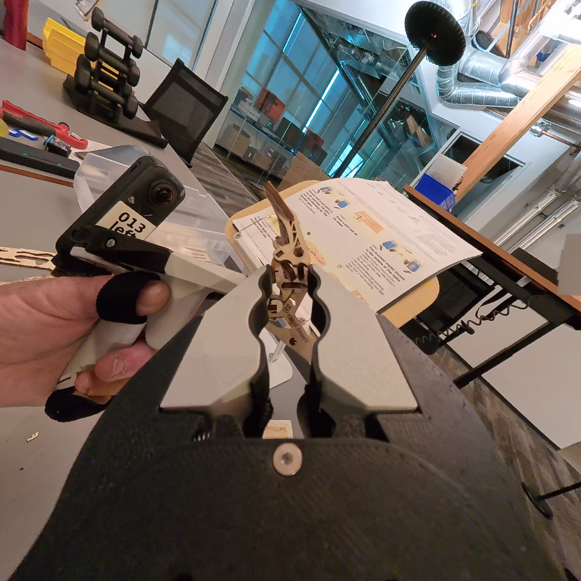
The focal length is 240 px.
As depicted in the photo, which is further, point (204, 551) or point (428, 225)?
point (428, 225)

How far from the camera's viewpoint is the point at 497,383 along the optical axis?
3.61 meters

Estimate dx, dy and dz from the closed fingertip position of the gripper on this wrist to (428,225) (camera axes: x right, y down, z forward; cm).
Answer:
(27.9, -11.6, 34.3)

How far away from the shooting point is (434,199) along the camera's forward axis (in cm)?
147.9

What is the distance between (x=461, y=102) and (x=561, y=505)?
4367 millimetres

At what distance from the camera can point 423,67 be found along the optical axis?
2.81 meters

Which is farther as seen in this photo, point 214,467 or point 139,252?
point 139,252

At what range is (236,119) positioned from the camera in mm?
4772

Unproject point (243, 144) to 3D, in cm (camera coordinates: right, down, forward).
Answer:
(-95.5, -296.4, 494.8)

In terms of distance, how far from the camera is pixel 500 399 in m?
3.62

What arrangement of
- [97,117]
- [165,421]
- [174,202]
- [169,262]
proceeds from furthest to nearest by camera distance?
[97,117] → [174,202] → [169,262] → [165,421]

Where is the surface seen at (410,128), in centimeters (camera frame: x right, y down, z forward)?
(215.2, -290.4, 436.0)

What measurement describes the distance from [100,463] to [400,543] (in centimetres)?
6.0

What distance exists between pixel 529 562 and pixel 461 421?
24 mm

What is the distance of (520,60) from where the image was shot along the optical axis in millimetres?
2141

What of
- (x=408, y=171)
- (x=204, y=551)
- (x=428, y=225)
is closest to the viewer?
(x=204, y=551)

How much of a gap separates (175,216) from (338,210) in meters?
0.48

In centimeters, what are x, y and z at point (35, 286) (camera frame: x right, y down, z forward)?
(-15.1, -0.3, 14.5)

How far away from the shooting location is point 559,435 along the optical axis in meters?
3.25

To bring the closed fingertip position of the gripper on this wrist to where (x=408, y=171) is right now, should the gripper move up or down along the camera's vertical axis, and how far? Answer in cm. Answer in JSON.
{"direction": "up", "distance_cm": 211.6}

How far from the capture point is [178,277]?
5.64 inches

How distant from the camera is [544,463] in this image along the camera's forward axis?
2.76m

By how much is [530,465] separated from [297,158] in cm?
445.1

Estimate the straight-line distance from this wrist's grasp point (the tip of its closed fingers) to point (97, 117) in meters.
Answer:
1.18

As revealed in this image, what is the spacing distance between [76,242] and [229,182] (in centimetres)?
413.0

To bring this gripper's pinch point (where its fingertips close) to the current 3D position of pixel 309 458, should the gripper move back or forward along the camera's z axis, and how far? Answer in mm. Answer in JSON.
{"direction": "back", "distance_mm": 103}

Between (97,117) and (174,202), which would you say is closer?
(174,202)
